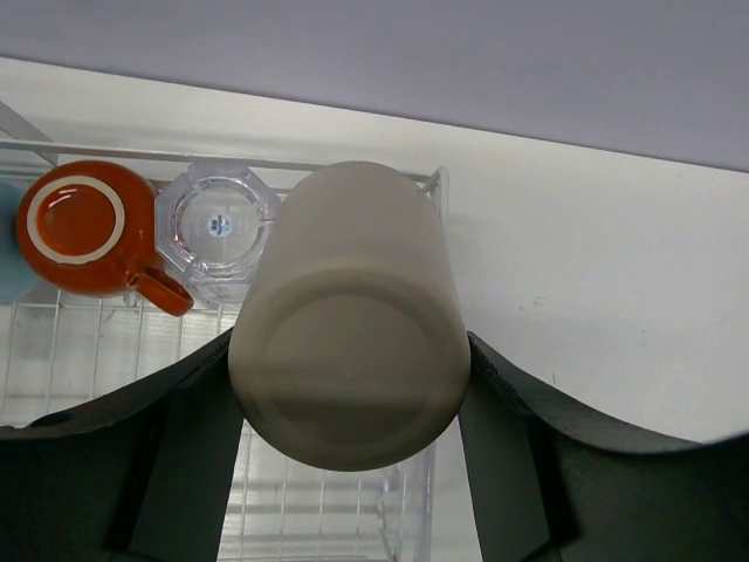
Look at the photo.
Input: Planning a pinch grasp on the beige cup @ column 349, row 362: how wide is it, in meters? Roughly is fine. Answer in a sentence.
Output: The width across the beige cup @ column 349, row 362 works out to 0.06 m.
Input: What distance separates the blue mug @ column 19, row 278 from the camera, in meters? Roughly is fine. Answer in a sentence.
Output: From the lens, the blue mug @ column 19, row 278 is about 0.28 m away.
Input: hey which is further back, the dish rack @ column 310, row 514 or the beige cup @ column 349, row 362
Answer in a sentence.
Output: Comparing how far the dish rack @ column 310, row 514 and the beige cup @ column 349, row 362 are from the camera, the farther is the dish rack.
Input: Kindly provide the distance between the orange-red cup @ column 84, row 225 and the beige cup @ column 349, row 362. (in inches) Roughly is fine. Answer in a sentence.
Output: A straight line from the orange-red cup @ column 84, row 225 to the beige cup @ column 349, row 362 would be 9 in long.
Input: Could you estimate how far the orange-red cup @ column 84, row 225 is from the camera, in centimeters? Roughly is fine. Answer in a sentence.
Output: From the lens, the orange-red cup @ column 84, row 225 is about 25 cm away.
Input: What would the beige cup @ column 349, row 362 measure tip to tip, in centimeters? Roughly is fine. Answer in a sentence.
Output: From one end to the other, the beige cup @ column 349, row 362 is roughly 9 cm.
